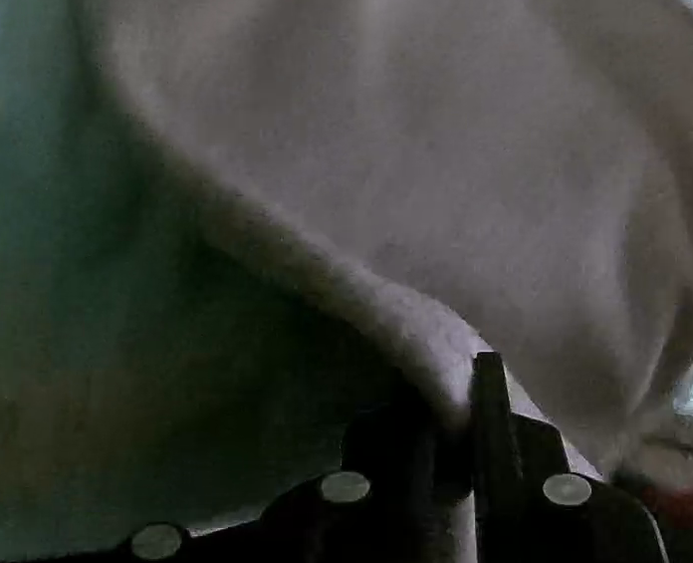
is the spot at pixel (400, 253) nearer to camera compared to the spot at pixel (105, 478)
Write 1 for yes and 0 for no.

0

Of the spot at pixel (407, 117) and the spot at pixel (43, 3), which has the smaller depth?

The spot at pixel (43, 3).

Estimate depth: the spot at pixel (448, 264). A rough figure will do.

16 cm.

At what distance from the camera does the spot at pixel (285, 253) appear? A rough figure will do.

11 cm.

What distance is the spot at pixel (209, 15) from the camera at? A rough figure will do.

15 cm.

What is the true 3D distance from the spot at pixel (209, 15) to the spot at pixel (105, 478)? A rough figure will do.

12 cm.

